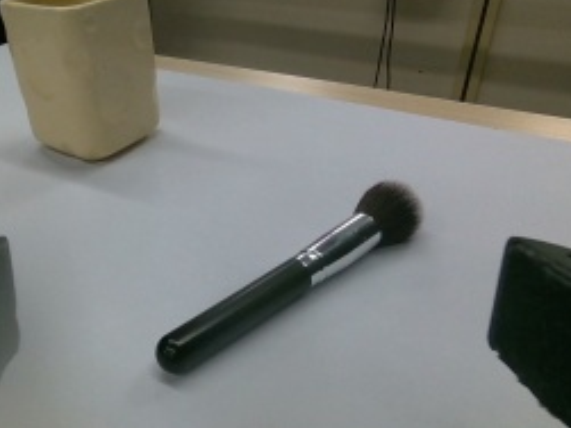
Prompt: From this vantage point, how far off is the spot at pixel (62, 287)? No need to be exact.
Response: Around 236 millimeters.

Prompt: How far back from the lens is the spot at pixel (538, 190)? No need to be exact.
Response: The spot at pixel (538, 190) sits about 330 millimeters away.

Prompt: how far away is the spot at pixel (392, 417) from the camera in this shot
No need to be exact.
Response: It's 189 millimeters away.

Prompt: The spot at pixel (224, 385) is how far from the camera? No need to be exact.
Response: 196 millimeters.

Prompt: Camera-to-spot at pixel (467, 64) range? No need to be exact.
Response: Approximately 1440 millimeters.

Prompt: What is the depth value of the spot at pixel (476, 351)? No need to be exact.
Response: The camera is 218 millimeters from the spot at pixel (476, 351).

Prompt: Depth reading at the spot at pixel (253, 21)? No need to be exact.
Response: Estimated at 1580 millimeters.

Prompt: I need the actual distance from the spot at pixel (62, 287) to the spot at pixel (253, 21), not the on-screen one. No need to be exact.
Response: Roughly 1493 millimeters in a straight line.

